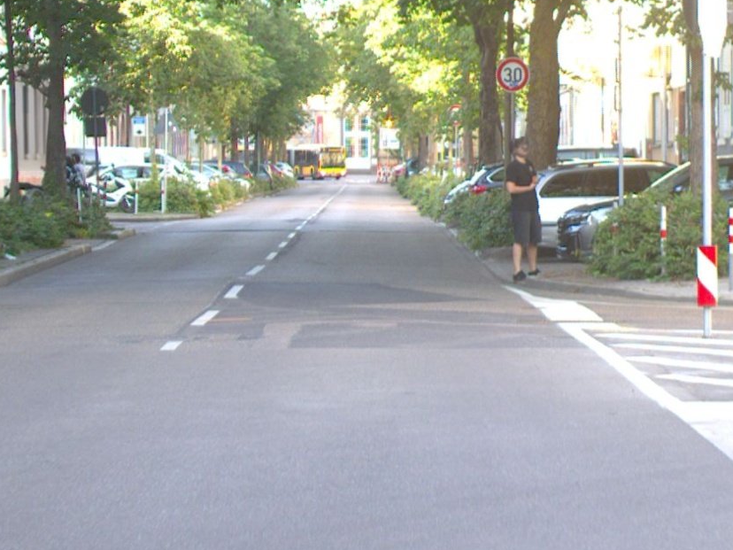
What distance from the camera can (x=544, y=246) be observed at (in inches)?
1550

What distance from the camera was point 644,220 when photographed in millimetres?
37028

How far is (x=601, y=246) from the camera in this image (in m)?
37.8

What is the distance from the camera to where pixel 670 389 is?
1877 cm
